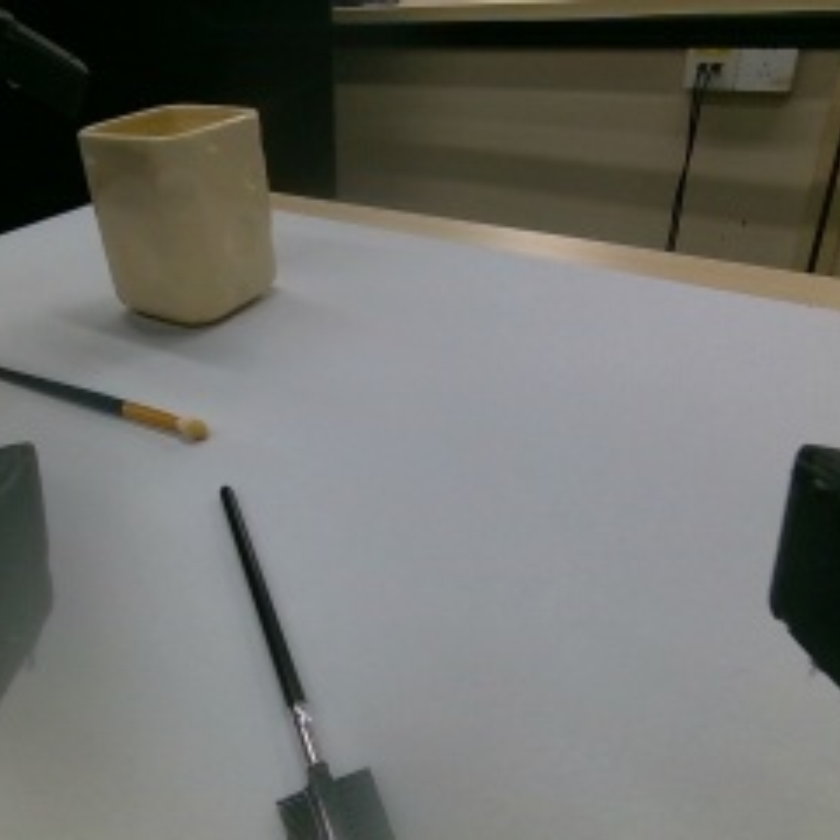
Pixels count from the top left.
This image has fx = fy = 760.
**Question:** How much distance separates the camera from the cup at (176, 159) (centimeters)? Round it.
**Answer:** 39 cm

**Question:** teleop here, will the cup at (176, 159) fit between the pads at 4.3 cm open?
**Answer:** no

